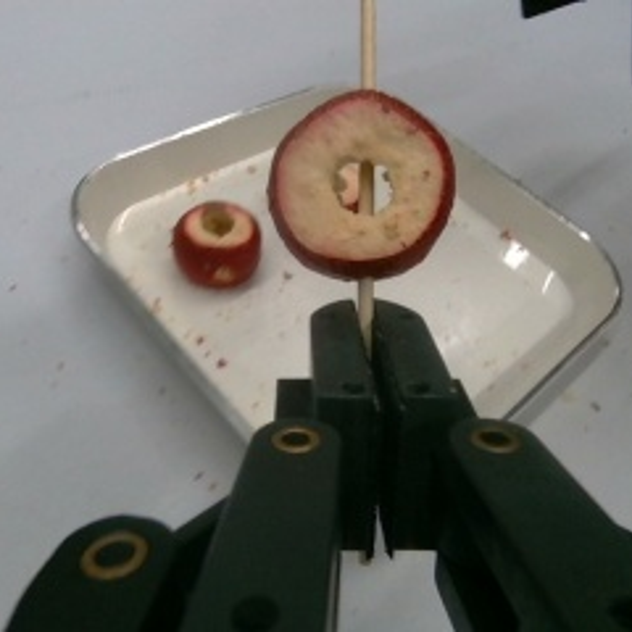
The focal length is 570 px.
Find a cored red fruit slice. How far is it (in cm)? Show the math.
Pixel: (362, 127)
Opposite edges: (362, 90), (362, 277)
Span in the image = 277 - 90 = 187 px
Actual span: about 2.6 cm
Distance = focal length * actual span / span in the image = 570 * 2.6 / 187 = 7.9 cm
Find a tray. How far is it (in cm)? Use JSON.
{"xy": [514, 285], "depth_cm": 21.2}
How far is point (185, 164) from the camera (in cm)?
21.6
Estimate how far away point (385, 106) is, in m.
0.08
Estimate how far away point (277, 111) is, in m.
0.23
